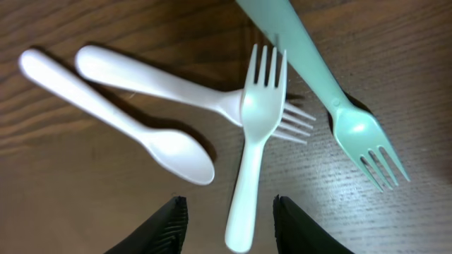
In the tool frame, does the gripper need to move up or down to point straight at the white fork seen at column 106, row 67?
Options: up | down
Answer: up
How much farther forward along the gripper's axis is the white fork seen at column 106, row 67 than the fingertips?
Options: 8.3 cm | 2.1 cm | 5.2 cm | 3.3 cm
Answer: 8.3 cm
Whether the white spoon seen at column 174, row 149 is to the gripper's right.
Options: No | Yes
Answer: No
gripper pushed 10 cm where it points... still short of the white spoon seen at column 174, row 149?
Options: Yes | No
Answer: No
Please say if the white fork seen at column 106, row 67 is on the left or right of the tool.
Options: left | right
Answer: left
